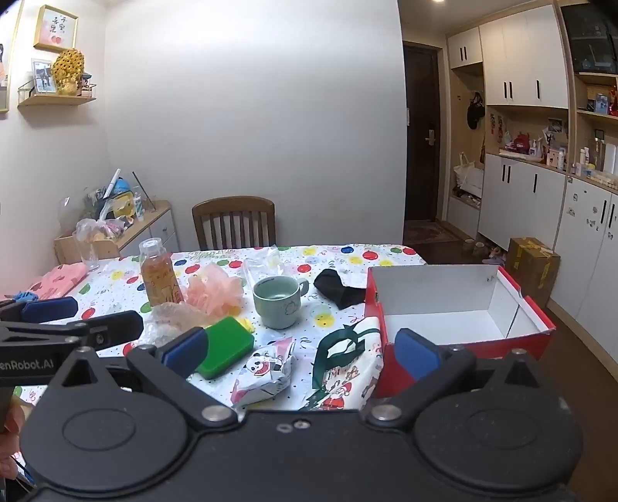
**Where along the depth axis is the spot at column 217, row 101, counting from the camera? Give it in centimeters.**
125.1 centimeters

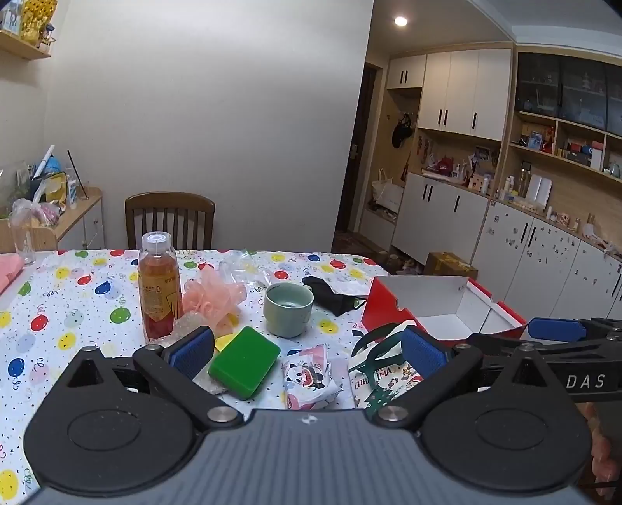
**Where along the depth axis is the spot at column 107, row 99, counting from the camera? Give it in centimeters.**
96.1 centimeters

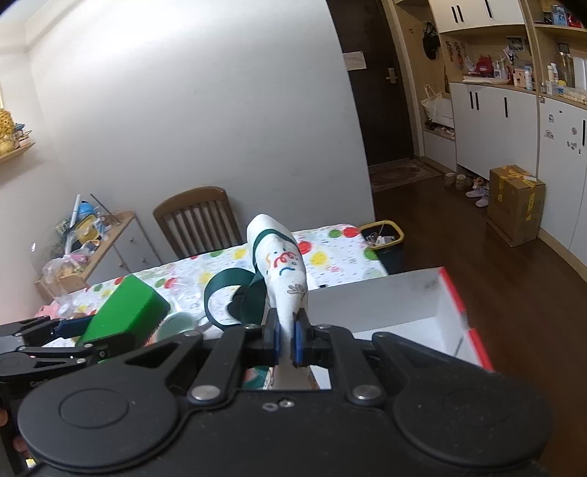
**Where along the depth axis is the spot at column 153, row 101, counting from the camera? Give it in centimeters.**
108.3 centimeters

